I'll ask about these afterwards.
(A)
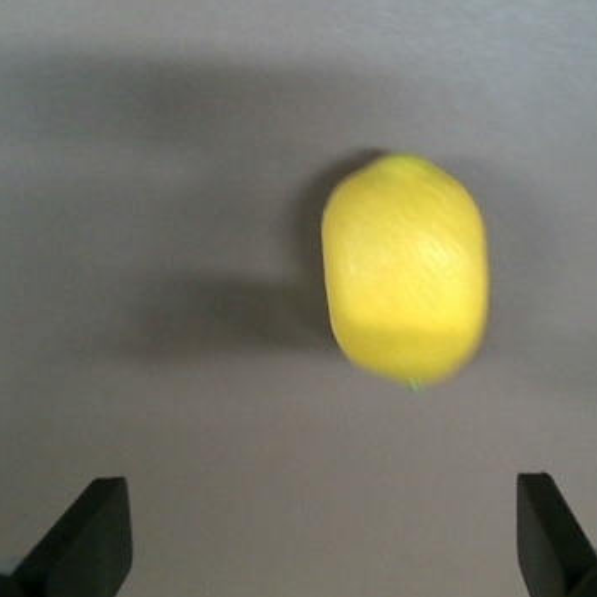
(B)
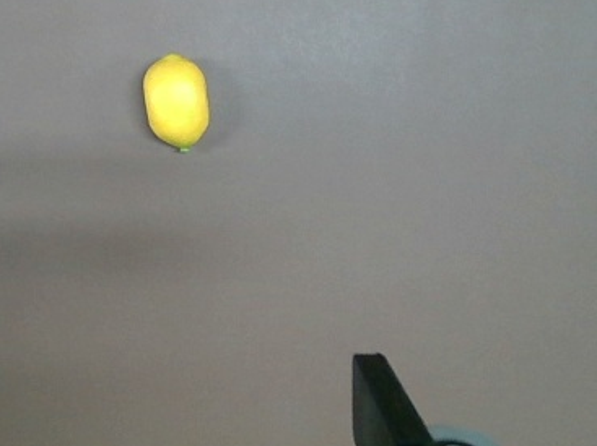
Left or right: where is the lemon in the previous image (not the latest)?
Right
